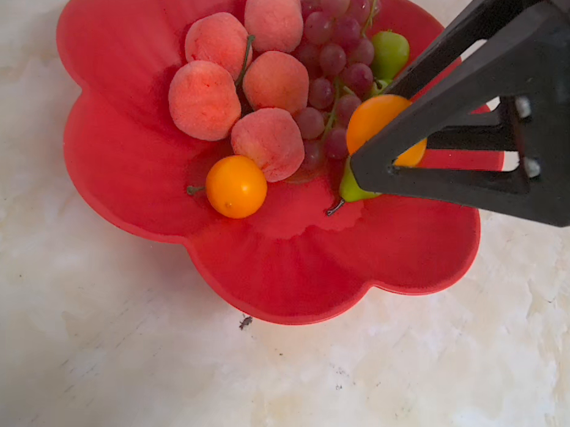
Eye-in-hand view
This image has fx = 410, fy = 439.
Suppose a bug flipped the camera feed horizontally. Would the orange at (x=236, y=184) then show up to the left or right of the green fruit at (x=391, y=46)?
right

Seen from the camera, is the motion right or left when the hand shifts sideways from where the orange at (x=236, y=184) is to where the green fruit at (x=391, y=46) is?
right

